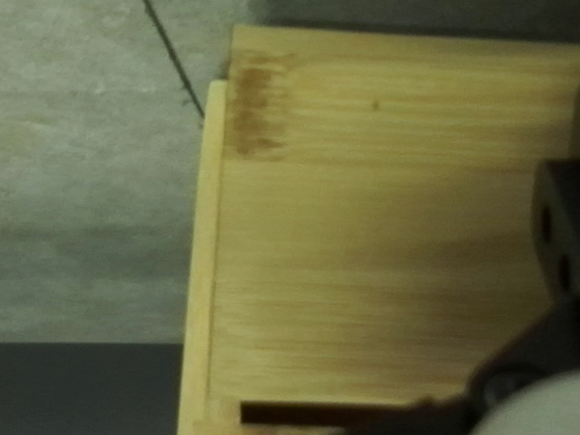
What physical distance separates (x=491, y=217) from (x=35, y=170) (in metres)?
0.175

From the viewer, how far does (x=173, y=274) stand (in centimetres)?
41.7

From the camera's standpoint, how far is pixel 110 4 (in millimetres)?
212

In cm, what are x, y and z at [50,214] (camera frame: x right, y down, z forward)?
(-8.2, -0.1, 34.9)

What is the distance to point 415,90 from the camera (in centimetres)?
18.9

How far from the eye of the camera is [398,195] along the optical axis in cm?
18.1

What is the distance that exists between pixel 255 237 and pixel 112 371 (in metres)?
0.410

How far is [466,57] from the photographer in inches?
7.54

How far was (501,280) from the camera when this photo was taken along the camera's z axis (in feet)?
0.573

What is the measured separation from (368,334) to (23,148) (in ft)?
0.518

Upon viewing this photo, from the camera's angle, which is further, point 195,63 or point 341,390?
point 195,63

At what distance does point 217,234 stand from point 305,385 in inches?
1.27

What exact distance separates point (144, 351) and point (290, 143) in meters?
0.401

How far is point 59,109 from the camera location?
26.6cm

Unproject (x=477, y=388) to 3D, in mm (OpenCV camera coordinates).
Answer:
(20, 18, 105)

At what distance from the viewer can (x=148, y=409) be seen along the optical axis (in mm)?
562

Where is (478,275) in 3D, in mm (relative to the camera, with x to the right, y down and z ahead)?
(33, 10, 175)

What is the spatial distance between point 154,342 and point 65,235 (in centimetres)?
18.4

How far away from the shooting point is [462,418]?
4.16 inches
